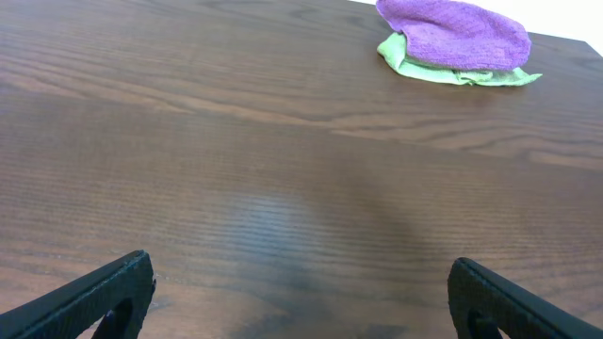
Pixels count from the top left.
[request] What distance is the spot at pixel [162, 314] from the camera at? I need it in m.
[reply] 0.190 m.
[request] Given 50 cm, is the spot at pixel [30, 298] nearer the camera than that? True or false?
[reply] True.
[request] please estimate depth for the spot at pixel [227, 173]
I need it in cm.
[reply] 26.4 cm.
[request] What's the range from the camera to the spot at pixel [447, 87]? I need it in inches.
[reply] 15.7 in.
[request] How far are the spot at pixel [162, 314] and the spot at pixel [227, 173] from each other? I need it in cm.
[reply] 11.7 cm.
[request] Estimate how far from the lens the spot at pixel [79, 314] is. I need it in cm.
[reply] 6.5 cm.
